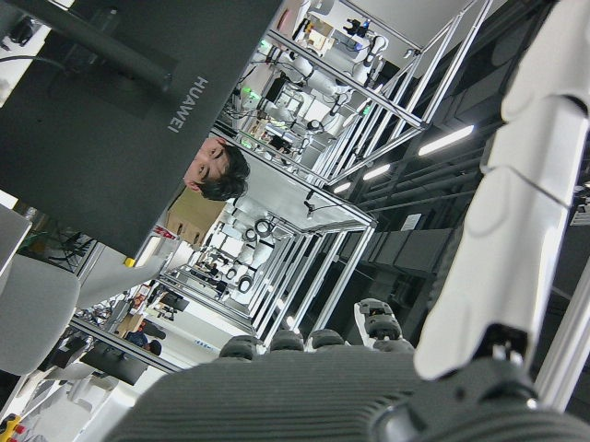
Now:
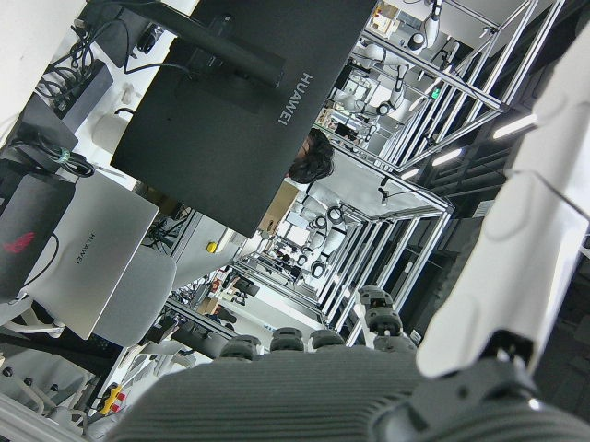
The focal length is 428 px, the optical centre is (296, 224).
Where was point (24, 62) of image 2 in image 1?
out of view
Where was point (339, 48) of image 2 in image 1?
[238, 53]
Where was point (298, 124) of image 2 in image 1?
[191, 132]
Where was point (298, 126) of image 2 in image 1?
[191, 134]
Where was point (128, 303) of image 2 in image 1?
[23, 326]
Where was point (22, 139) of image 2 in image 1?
out of view
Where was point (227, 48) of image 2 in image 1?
[104, 43]
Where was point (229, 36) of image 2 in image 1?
[113, 32]
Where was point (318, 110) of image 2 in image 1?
[213, 117]
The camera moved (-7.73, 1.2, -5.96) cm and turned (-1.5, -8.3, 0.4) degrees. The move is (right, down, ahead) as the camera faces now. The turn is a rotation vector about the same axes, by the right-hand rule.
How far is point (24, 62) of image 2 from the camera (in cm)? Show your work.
Same point in image 1: out of view, so can't triangulate
Depth by eye ≈ 55.4 cm
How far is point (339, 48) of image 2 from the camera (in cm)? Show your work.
Same point in image 1: (238, 53)
Lens distortion: small
Without the rotation = (238, 53) rotated by (1.5, 8.3, -0.4) degrees = (299, 42)
Shift in x = 299 - 339 = -40 px
Pixels from centre = 299 - 296 = 3 px
Depth = (focal length × move right - pixels from centre × move ahead) / shift = (428 × (-7.73) - 3 × (-5.96)) / (-40) = (-3308.44 - (-17.88)) / (-40) = -3290.56 / (-40) = 82.3 cm
